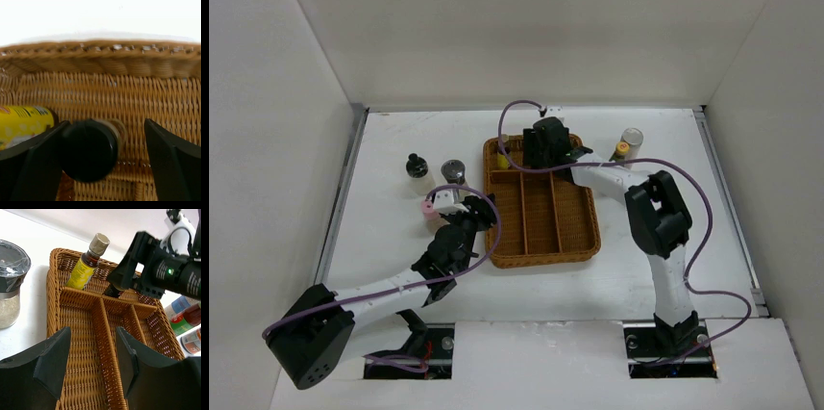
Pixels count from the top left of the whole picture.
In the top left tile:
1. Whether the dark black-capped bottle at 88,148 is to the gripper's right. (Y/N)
N
